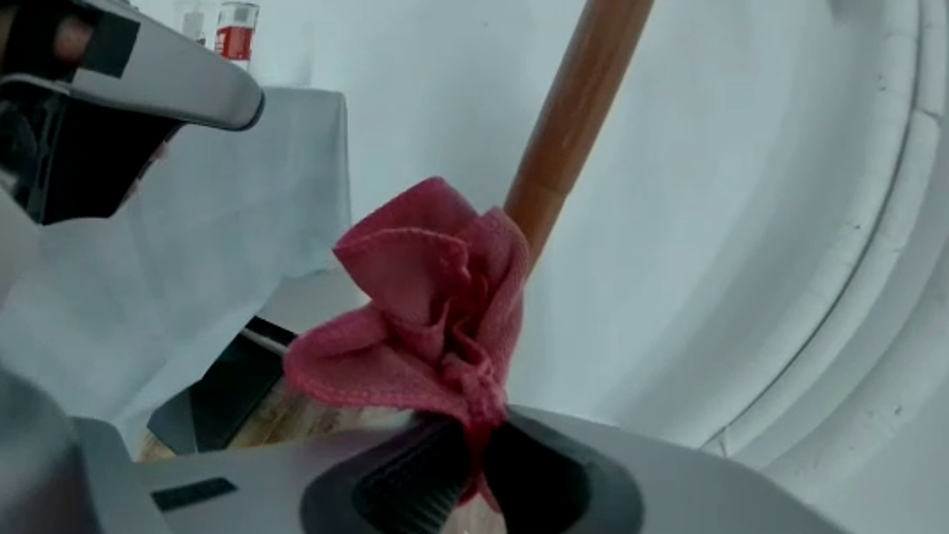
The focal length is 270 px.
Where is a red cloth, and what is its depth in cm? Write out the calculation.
Position in the image: (444, 272)
Opposite edges: (387, 407), (464, 201)
Span in pixels = sqrt((464 - 387)**2 + (407 - 201)**2) = 220 px
Actual span ~ 8.2 cm
Depth = focal length * actual span / span in pixels = 270 * 8.2 / 220 = 10.1 cm
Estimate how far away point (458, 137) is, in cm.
35.9
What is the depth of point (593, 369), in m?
0.492
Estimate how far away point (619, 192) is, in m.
0.346
